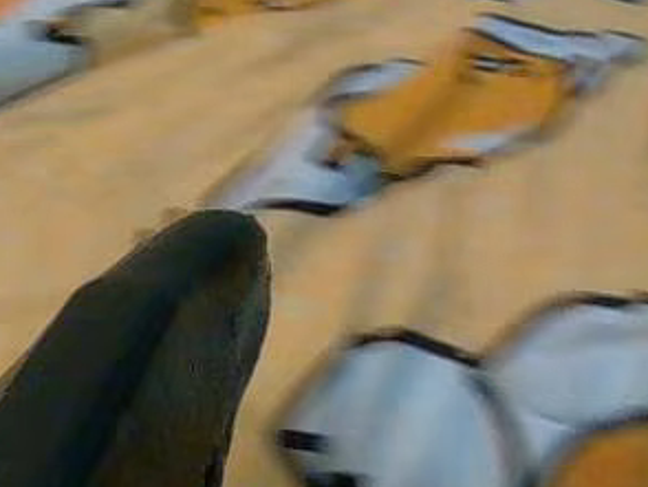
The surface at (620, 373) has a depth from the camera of 33 cm.
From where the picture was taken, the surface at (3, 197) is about 39 cm away.
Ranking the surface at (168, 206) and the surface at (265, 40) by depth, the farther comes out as the surface at (265, 40).
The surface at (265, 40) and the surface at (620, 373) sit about 30 cm from each other.
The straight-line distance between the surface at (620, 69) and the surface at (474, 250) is 19 cm.
